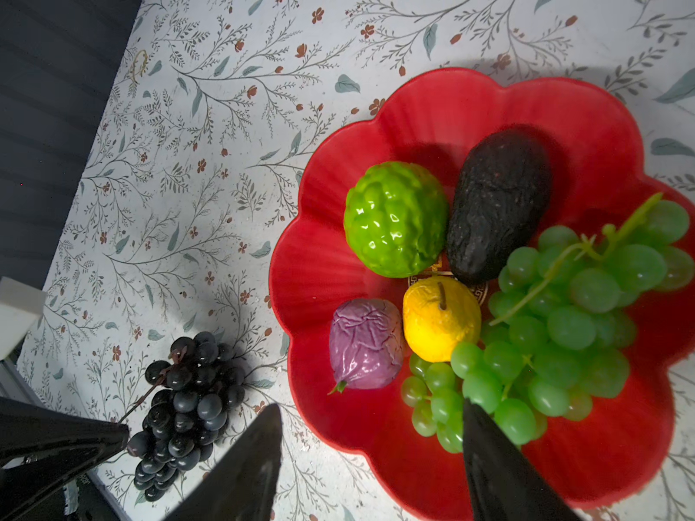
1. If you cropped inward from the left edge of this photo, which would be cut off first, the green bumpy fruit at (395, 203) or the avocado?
the green bumpy fruit
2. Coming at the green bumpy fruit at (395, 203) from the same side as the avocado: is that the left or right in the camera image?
right
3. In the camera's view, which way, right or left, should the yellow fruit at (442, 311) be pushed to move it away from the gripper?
right
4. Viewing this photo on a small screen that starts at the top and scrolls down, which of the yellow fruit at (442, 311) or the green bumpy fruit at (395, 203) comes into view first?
the green bumpy fruit
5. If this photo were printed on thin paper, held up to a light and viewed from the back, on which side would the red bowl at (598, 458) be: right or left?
left
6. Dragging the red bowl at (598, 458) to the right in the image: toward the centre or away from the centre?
away from the centre
